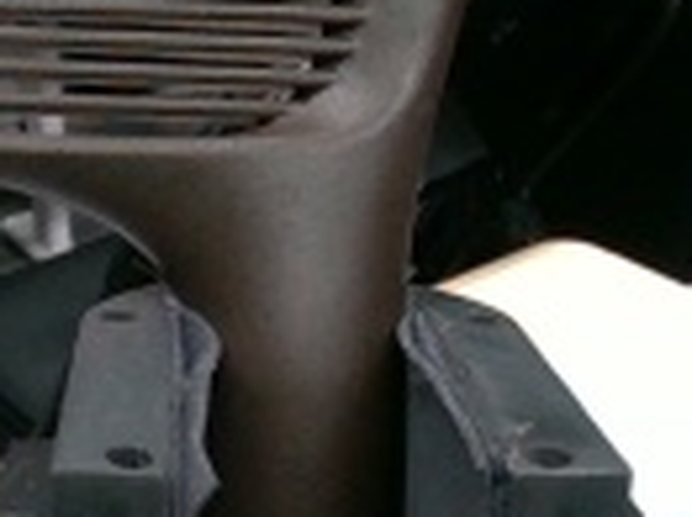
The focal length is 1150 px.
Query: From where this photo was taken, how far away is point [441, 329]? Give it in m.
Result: 0.104 m
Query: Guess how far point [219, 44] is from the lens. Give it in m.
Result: 0.104 m
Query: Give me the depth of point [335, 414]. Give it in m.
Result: 0.102 m
